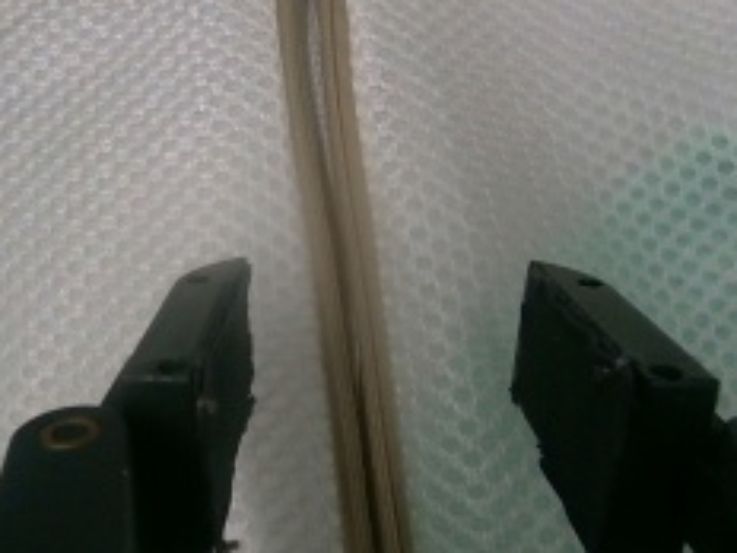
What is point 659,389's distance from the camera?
0.073 metres

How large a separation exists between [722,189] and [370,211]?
7.2 centimetres

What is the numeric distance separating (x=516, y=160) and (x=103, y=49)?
0.092 meters

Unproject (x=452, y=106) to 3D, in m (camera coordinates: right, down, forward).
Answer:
(0.018, -0.036, 0.149)

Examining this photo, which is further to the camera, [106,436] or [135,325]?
[135,325]

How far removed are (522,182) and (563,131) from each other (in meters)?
0.014

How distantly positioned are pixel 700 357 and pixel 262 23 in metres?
0.109

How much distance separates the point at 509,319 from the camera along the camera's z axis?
12.7 cm

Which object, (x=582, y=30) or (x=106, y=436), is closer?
(x=106, y=436)

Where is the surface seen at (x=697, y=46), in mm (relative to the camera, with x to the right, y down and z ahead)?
(69, -49, 152)

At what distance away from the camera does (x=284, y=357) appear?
13.2 centimetres

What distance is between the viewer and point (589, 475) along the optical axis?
8.2cm

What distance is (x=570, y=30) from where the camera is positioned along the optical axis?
153mm

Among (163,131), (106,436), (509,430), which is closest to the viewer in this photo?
(106,436)

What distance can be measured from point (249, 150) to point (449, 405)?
0.066 m

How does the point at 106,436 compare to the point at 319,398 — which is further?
the point at 319,398

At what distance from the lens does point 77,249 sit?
138mm

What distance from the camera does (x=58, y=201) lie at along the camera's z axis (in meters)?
0.140

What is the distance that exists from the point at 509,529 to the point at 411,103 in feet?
0.284

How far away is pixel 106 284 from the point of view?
0.137 metres

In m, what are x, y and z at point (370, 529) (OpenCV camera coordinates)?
(0.000, 0.048, 0.132)

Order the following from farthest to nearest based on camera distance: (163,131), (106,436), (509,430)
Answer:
1. (163,131)
2. (509,430)
3. (106,436)

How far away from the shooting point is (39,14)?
0.486ft
